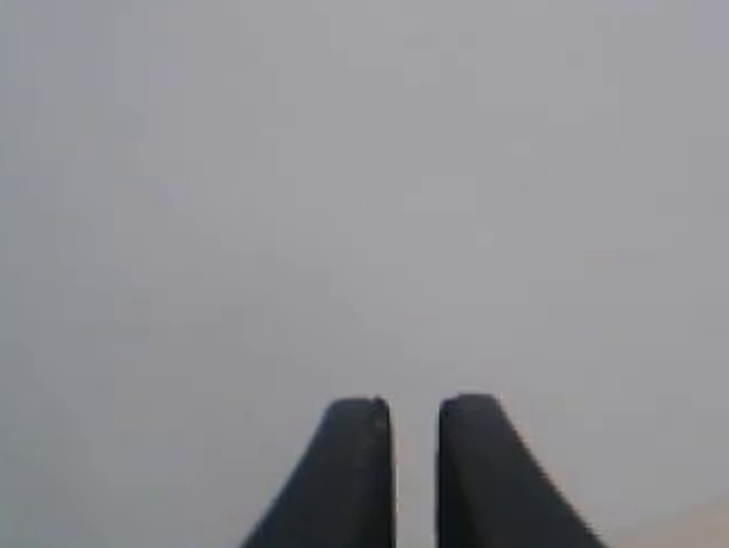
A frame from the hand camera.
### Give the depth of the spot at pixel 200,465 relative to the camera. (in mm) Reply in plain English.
The camera sees the spot at pixel 200,465 at a depth of 745 mm.

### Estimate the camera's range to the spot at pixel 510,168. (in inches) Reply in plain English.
Seen from the camera, the spot at pixel 510,168 lies at a depth of 26.4 in.

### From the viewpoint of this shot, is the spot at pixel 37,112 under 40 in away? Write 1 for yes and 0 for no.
1

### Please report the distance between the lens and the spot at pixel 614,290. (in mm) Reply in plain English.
The spot at pixel 614,290 has a depth from the camera of 685 mm.

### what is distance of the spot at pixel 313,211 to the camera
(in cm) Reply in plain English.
The depth of the spot at pixel 313,211 is 69.0 cm.

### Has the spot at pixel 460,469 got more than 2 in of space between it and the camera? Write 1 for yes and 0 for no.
1

